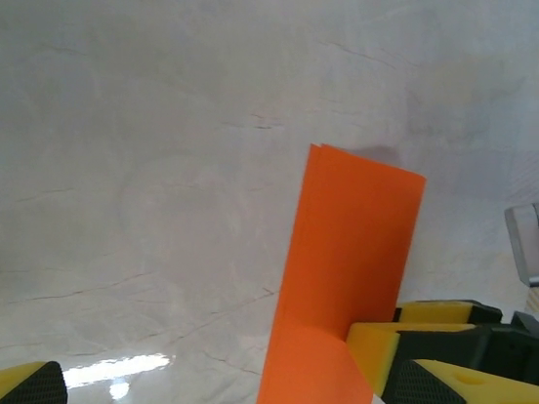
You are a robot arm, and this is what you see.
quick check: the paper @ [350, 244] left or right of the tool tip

Going by the photo, right.

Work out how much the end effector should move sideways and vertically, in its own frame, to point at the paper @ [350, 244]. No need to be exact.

Move the gripper 7 cm to the right and 3 cm down.

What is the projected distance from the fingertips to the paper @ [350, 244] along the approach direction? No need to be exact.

13 cm.

